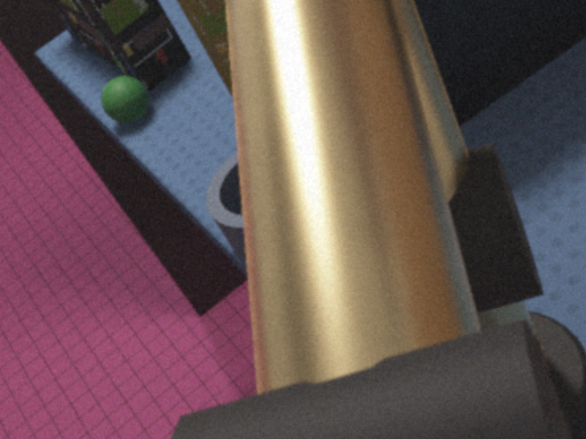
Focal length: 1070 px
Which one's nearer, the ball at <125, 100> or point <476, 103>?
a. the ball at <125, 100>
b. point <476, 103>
b
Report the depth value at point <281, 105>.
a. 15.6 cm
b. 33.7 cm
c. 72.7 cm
b
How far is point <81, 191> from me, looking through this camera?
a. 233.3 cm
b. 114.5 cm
a
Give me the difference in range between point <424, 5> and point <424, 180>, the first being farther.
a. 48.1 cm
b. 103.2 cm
a
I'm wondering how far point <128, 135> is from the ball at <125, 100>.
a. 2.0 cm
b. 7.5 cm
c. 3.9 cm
c
